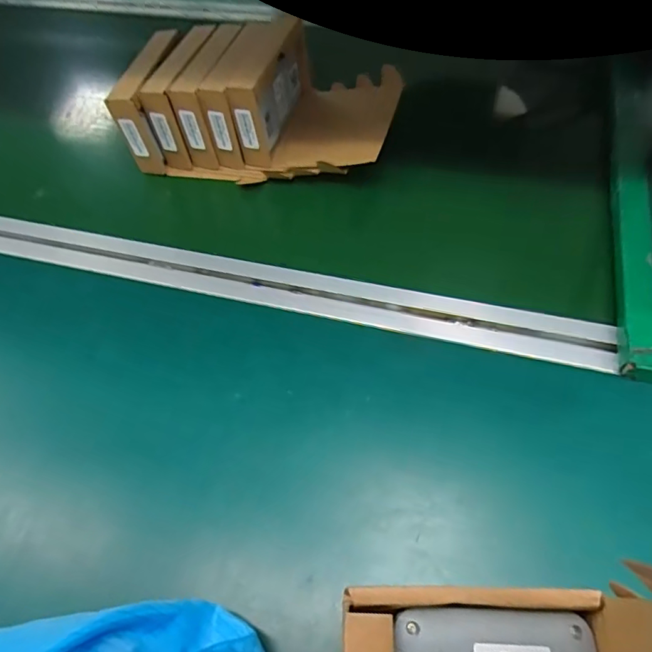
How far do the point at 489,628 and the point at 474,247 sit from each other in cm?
70.3

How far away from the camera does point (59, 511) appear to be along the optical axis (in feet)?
1.01

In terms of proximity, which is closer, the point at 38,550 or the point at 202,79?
the point at 38,550

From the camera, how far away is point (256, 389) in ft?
1.14

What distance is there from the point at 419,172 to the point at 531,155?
0.16m

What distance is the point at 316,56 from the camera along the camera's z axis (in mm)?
661

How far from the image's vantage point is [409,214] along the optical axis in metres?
0.78

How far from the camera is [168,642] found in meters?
0.24

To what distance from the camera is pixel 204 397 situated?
349mm

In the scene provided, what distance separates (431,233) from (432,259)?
0.04 m

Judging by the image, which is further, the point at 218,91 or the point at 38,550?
the point at 218,91

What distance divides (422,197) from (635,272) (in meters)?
0.45

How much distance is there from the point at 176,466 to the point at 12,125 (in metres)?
1.44

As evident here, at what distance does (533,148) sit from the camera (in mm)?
716

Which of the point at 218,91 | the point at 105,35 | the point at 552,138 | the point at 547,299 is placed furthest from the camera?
the point at 105,35

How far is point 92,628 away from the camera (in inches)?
8.58

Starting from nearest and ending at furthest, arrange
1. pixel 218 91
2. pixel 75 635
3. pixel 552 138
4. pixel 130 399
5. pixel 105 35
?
pixel 75 635
pixel 130 399
pixel 218 91
pixel 552 138
pixel 105 35

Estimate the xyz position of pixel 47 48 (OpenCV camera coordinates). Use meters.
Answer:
(-0.746, -0.743, 1.321)

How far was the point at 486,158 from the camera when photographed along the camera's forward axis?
2.441 feet

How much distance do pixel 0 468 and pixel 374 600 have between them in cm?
29.2

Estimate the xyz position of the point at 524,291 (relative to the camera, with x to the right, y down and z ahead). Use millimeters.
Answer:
(318, -55, 790)

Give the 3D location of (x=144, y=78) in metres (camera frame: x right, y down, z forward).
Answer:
(-0.159, -0.216, 0.431)

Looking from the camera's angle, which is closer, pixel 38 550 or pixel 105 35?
pixel 38 550
